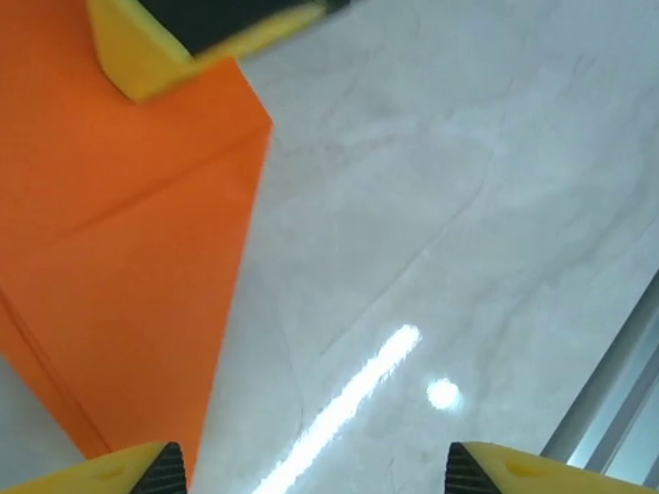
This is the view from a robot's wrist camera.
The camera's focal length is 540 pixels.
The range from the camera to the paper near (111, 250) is 15.2 centimetres.
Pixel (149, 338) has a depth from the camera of 15.3 centimetres.
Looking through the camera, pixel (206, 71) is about 17.3 centimetres away.
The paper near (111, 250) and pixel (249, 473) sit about 8.1 centimetres from each other.
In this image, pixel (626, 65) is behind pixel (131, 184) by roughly 11.9 centimetres.
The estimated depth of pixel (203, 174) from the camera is 16.8 centimetres.
